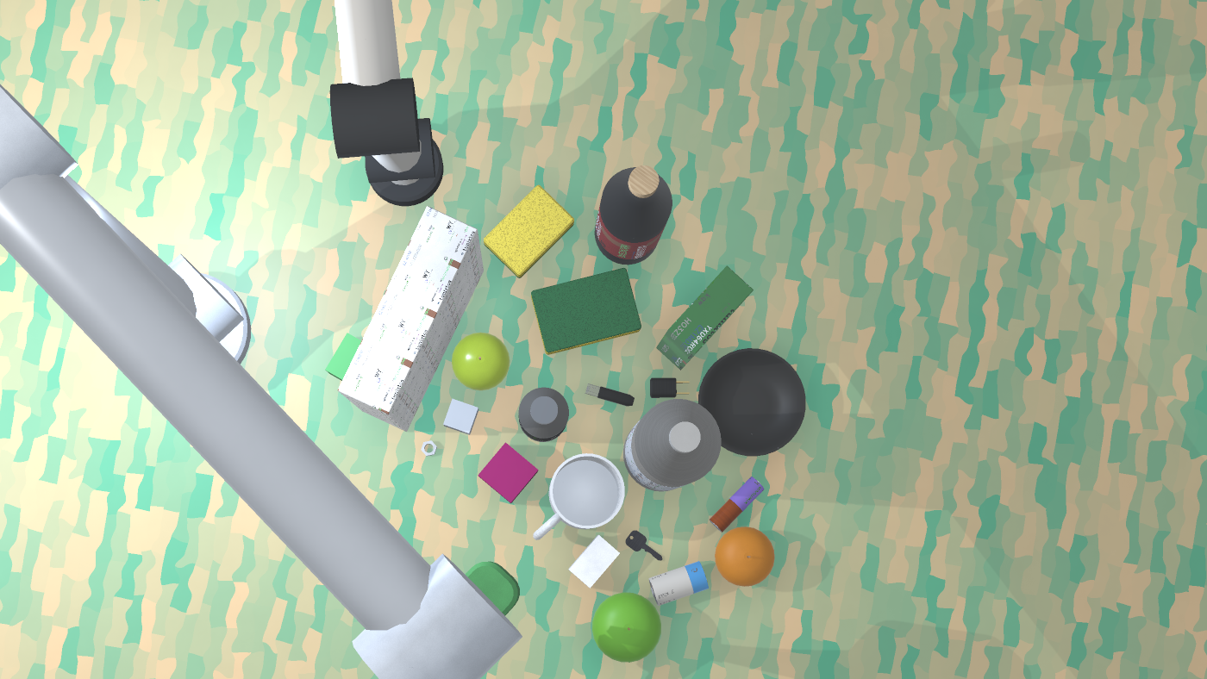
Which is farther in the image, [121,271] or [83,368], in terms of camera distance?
[83,368]

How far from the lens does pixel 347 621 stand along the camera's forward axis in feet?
6.58

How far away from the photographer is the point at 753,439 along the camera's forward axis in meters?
2.04

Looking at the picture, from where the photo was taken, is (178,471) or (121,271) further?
(178,471)

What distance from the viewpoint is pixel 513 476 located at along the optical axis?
1.99 metres

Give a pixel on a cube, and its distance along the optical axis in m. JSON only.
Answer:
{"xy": [460, 416], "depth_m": 2.007}

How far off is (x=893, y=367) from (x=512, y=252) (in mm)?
464

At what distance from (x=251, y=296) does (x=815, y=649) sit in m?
0.76

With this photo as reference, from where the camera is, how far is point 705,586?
2.00 metres

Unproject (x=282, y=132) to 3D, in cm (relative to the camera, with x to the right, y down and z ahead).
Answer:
(-37.5, -24.2, 206.7)

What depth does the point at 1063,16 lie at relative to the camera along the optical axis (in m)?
2.12

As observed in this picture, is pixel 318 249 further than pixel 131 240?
Yes

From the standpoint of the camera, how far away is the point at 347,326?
2044 mm

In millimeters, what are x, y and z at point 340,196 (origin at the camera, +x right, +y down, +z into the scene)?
(-306, -167, 2062)

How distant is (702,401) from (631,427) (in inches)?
3.50

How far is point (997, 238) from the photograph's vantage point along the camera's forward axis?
209.0cm

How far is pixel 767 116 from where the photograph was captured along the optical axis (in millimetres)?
2095

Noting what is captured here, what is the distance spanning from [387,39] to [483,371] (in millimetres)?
500
